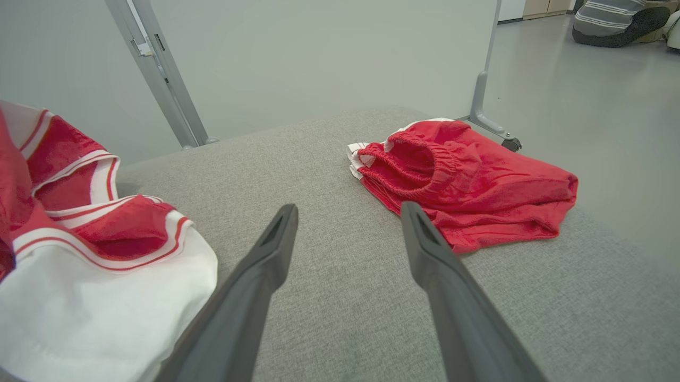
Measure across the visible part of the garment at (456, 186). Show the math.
Real size ≈ 18.3 cm
Edge pixels: (366, 143), (558, 234)
Apparent size = √((558 - 366)² + (234 - 143)²) = 212 px
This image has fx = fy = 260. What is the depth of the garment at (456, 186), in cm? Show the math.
Distance from the camera = focal length × real size / apparent size = 260 × 18.3 / 212 = 22.4 cm
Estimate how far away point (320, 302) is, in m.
0.18
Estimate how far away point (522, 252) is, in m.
0.20
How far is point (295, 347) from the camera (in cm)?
16.1
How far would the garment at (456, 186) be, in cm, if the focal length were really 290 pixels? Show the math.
Distance from the camera = focal length × real size / apparent size = 290 × 18.3 / 212 = 25.0 cm
